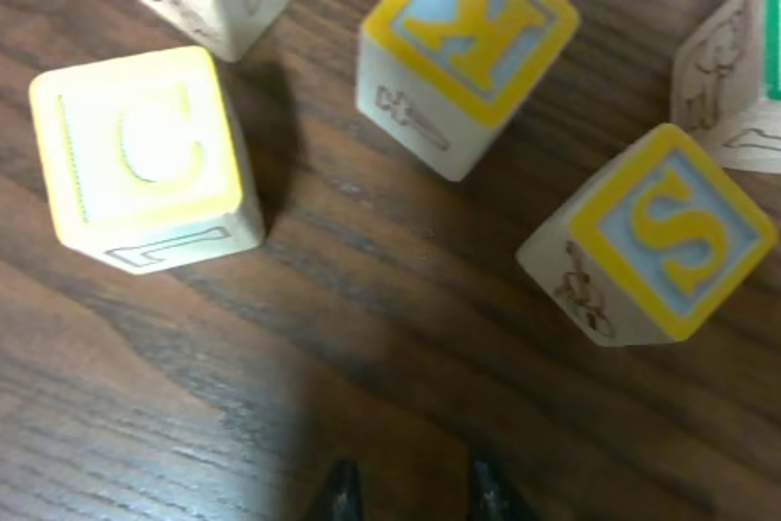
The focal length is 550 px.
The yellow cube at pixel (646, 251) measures 4 centimetres across.
